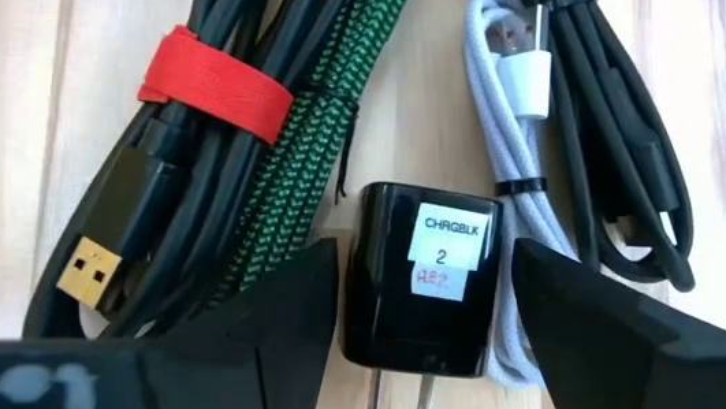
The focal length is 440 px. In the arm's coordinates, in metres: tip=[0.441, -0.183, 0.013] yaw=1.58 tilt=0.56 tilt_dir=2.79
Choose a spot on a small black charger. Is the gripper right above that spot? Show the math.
Small black charger: pixel (419, 279)
Spot straight below the gripper: (429, 258)
Error right in the image ≈ -0.008 m
Error up in the image ≈ -0.005 m
Image right, in the arm's axes = (cos(yaw), sin(yaw)) = (cos(1.58), sin(1.58)) = (-0.009, 1.000)
Image up, in the arm's axes = (-sin(yaw), cos(yaw)) = (-1.000, -0.009)
Move = error right × image right + error up × image up = -0.008 × (-0.009, 1.000) + (-0.005) × (-1.000, -0.009) = (0.005, -0.008) m
Goal = tip + move = (0.441, -0.183) + (0.005, -0.008) = (0.446, -0.191) m
Length of the move = √(0.005² + (-0.008)²) = 0.009 m
Lined up (within 0.02 m)? 0.009 < 0.02, so yes
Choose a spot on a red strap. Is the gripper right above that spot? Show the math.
Red strap: pixel (215, 82)
Spot straight below the gripper: (429, 258)
Error right in the image ≈ -0.051 m
Error up in the image ≈ 0.036 m
Image right, in the arm's axes = (cos(yaw), sin(yaw)) = (cos(1.58), sin(1.58)) = (-0.009, 1.000)
Image up, in the arm's axes = (-sin(yaw), cos(yaw)) = (-1.000, -0.009)
Move = error right × image right + error up × image up = -0.051 × (-0.009, 1.000) + 0.036 × (-1.000, -0.009) = (-0.036, -0.051) m
Goal = tip + move = (0.441, -0.183) + (-0.036, -0.051) = (0.405, -0.234) m
Length of the move = √((-0.036)² + (-0.051)²) = 0.062 m
Lined up (within 0.02 m)? 0.062 ≥ 0.02, so no
